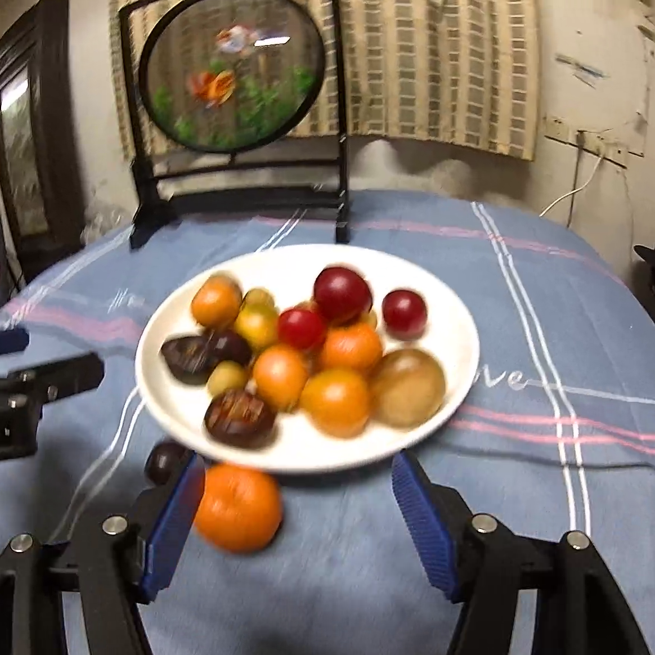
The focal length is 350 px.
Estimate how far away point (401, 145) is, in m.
0.885
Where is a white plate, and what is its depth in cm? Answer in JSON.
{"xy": [287, 270], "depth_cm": 34.2}
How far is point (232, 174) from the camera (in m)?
1.105
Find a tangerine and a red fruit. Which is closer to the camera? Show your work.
Tangerine: at (241, 509), depth ≈ 14.5 cm
Red fruit: at (403, 305), depth ≈ 25.2 cm
Depths: 14.5 < 25.2
Closer to the camera: tangerine
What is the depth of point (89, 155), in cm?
115.6
